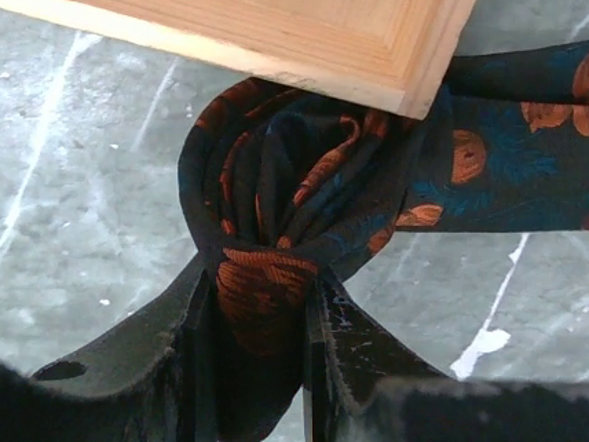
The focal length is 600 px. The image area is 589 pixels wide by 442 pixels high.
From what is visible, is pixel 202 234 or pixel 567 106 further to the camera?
pixel 567 106

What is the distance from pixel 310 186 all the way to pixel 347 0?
0.061 m

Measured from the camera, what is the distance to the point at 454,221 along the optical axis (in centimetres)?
20.1

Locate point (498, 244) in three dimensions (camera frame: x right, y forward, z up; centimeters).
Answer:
(7.5, 21.7, -0.8)

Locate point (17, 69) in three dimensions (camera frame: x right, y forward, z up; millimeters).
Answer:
(-88, 185, 48)

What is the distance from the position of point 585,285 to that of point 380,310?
78 millimetres

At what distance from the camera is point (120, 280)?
22.9 centimetres

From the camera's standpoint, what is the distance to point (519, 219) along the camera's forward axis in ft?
0.661

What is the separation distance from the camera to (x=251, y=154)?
0.505 ft

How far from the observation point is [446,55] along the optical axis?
0.133 m

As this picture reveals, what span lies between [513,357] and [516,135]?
10.5cm

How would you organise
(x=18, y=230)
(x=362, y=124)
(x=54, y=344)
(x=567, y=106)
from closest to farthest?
(x=362, y=124) < (x=567, y=106) < (x=18, y=230) < (x=54, y=344)

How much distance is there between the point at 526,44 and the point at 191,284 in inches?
5.10

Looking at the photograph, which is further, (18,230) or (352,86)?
(18,230)

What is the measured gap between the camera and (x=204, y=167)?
0.152 meters

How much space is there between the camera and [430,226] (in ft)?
0.663

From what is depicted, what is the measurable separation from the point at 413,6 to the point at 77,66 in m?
0.105

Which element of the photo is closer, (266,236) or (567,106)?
(266,236)

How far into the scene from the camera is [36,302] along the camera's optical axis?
23.5cm

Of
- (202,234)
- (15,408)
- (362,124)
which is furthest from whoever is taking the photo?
(362,124)

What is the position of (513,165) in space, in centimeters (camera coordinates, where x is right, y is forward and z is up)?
(7.0, 18.8, 1.8)

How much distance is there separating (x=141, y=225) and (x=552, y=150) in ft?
0.465

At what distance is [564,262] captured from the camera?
221 millimetres
